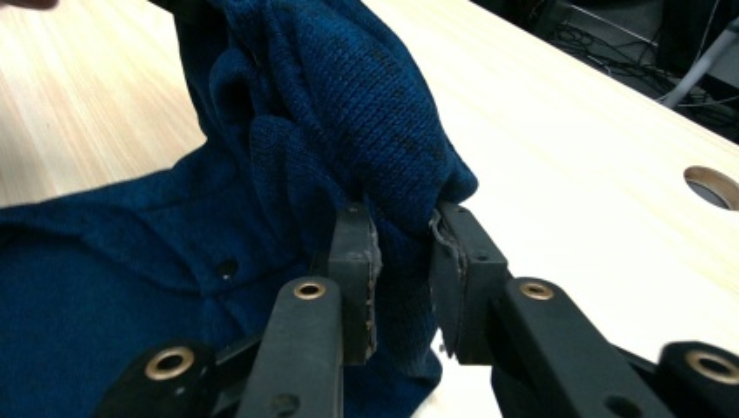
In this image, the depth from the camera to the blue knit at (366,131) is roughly 9.2 centimeters.
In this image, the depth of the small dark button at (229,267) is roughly 20.5 centimeters.
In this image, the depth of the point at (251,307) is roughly 19.4 centimeters.
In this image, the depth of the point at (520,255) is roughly 24.9 centimeters.
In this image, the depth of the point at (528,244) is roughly 25.5 centimeters.
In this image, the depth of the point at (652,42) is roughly 178.2 centimeters.
